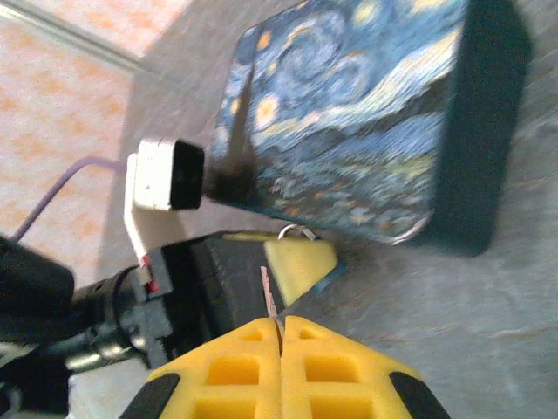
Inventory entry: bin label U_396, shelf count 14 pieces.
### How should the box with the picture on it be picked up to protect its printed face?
Grip it gently by its sides.

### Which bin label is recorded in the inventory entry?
U_396

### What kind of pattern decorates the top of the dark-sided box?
It has a painted night sky with swirls, in the style of Van Gogh's The Starry Night.

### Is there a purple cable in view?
Yes, a purple cable runs along the left side.

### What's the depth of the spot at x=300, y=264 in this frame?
It's about 7.1 inches away.

